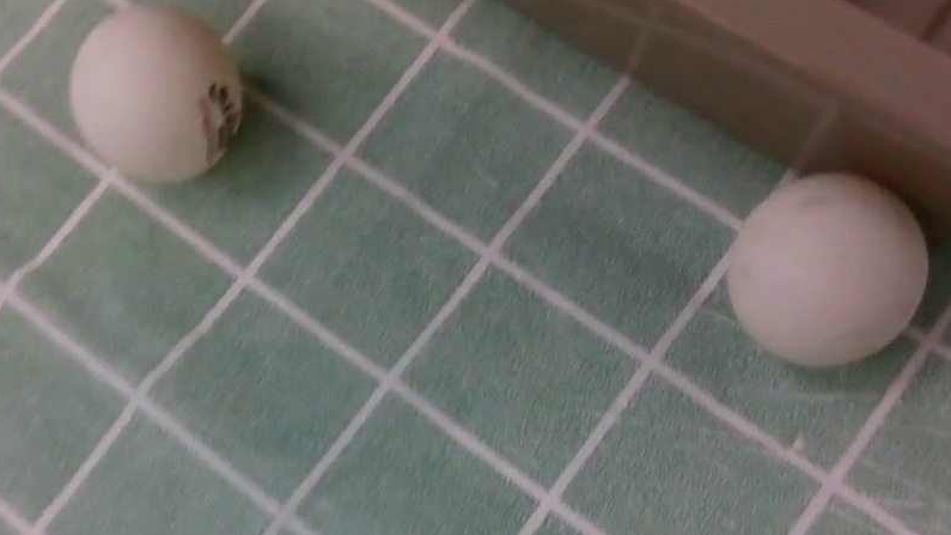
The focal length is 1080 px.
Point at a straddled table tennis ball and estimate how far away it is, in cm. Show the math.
Location: (831, 255)
Edge pixels: (782, 358), (873, 183)
Size in pixels = sqrt((873 - 782)^2 + (358 - 183)^2) = 197 px
True size ≈ 3.9 cm
Depth = focal length * true size / size in pixels = 1080 * 3.9 / 197 = 21.4 cm
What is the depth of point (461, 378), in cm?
25.9
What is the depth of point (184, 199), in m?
0.28
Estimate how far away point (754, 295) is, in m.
0.23
